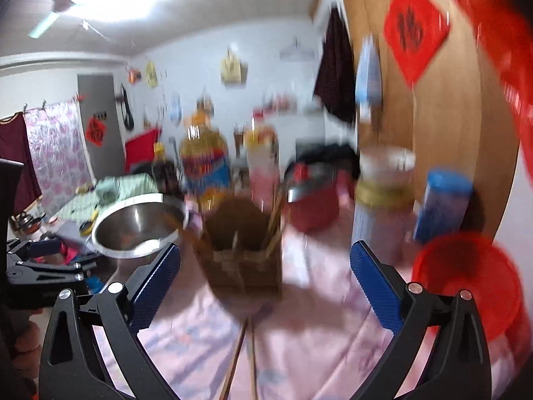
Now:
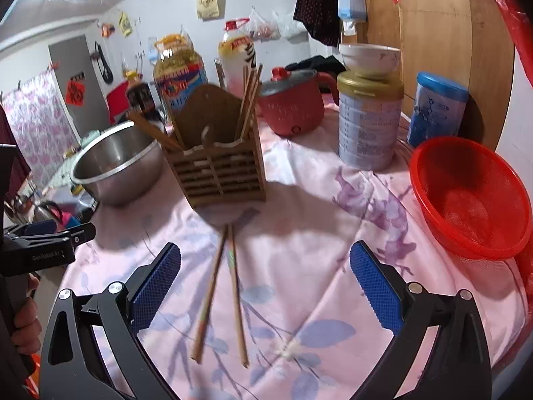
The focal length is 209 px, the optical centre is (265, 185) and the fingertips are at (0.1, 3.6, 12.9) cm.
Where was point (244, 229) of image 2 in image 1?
[262, 322]
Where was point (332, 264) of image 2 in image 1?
[336, 356]
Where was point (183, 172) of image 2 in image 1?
[210, 271]
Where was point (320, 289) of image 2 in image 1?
[325, 376]
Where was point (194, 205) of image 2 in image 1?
[216, 294]
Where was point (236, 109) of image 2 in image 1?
[264, 222]
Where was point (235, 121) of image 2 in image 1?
[262, 234]
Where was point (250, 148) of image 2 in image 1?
[274, 261]
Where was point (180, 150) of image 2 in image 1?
[210, 252]
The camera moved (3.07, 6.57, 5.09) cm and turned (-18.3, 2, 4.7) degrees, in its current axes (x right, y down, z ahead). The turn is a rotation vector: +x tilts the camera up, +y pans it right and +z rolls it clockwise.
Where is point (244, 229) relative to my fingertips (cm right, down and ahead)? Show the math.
In image 1: (262, 322)
Lens distortion: too large to triangulate
Estimated depth ≈ 31.8 cm
Right of the camera = (x - centre x) · depth / focal length = (244 - 265) · 31.8 / 209 = -3.2 cm
Down from the camera = (y - centre y) · depth / focal length = (229 - 185) · 31.8 / 209 = 6.7 cm
Offset = (right, down, depth) - fingertips = (-3.2, 6.7, 31.8) - (0.1, 3.6, 12.9) = (-3.3, 3.1, 18.9) cm
If I closed now, would that point be between the fingertips? no
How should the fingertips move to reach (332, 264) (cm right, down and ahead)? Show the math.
In image 1: (336, 356)
Lens distortion: too large to triangulate
Estimated depth ≈ 24.9 cm
Right of the camera ≈ 8.7 cm
Down from the camera ≈ 10.3 cm
Offset = (right, down, depth) - fingertips = (8.7, 10.3, 24.9) - (0.1, 3.6, 12.9) = (8.6, 6.7, 12.0) cm
If I closed now, would that point be between the fingertips? no
